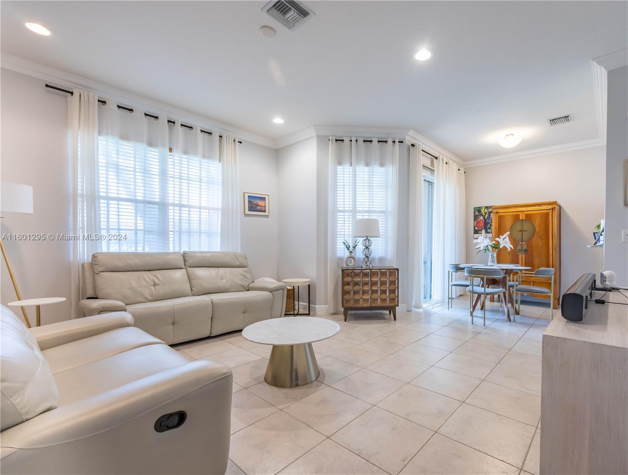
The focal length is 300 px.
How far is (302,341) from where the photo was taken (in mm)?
2150

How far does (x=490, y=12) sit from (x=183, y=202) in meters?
3.71

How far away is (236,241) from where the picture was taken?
4.45 meters

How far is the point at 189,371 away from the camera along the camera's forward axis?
1.19m

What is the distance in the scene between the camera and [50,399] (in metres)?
0.98

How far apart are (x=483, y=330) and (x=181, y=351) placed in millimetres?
3593

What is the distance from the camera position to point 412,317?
4.44 metres

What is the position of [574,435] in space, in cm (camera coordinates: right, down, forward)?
(87, 66, 100)

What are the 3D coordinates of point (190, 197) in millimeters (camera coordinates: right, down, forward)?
(-1680, -547, 4051)

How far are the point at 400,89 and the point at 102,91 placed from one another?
10.9 feet

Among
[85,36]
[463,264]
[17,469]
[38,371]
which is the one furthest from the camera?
[463,264]

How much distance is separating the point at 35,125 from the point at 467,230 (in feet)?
22.8

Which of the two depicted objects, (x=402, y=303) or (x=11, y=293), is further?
(x=402, y=303)

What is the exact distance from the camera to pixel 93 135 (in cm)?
322

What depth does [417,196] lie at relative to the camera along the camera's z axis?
4.89m

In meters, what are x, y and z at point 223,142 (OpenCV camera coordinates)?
(-1.33, -1.39, 4.38)

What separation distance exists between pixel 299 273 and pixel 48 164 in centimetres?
330

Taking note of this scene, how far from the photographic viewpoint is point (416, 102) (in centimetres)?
367

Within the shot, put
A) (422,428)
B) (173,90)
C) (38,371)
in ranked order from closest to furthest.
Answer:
(38,371), (422,428), (173,90)

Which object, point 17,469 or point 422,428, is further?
point 422,428

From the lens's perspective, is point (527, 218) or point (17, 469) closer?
point (17, 469)

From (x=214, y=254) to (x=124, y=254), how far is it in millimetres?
1050

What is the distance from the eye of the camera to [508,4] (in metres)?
2.10
